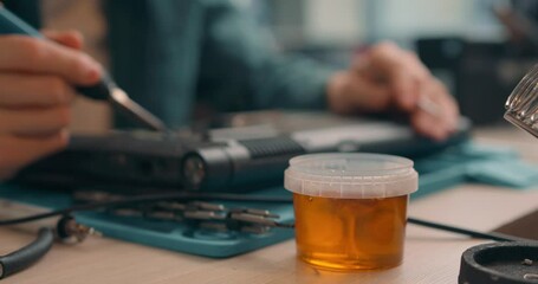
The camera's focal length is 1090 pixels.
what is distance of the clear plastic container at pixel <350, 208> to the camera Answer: Approx. 59.3 centimeters
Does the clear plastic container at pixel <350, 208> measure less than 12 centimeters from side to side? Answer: Yes
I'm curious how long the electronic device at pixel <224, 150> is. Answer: Approx. 31.1 centimeters
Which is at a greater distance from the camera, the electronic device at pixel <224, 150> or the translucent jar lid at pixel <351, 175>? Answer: The electronic device
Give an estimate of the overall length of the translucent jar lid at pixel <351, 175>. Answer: Approx. 7.4 centimeters
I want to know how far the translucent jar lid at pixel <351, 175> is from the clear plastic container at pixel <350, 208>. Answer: Approx. 1.8 centimeters
